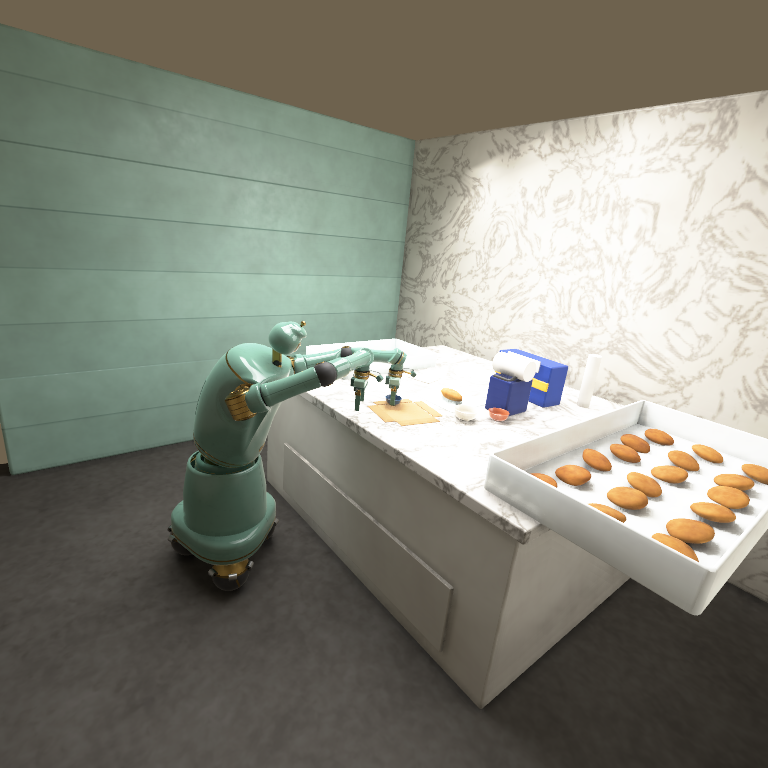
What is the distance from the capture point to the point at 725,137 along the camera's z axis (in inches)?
82.02

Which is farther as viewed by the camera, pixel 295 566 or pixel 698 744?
pixel 295 566

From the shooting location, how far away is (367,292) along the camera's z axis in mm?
3791

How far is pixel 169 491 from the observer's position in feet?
8.584

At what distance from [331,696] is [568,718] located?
2.730ft

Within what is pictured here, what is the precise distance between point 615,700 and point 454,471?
3.432 feet

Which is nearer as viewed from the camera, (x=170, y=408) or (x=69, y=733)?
(x=69, y=733)

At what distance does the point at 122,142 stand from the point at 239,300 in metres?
1.090

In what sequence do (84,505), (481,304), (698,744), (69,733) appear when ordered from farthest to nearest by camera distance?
(481,304)
(84,505)
(698,744)
(69,733)

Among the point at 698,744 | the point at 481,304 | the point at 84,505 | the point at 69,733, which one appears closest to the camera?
the point at 69,733

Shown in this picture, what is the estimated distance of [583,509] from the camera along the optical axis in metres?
1.207

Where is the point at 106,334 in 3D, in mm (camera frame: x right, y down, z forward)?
(-1674, -299, 2687)

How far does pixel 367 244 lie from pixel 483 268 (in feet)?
3.250

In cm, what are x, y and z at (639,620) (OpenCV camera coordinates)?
(115.4, 106.9, 201.3)

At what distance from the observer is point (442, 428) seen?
6.332 feet

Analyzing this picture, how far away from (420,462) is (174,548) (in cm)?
129.6

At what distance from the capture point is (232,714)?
1466 mm

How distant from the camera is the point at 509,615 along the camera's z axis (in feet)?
4.772

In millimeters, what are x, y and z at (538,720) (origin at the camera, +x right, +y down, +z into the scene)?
(535, 1164, 1541)

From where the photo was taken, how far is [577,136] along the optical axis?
261.2 centimetres

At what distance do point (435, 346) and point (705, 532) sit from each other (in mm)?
2328

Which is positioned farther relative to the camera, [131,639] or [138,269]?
[138,269]

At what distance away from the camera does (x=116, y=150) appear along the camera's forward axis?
2.450 meters
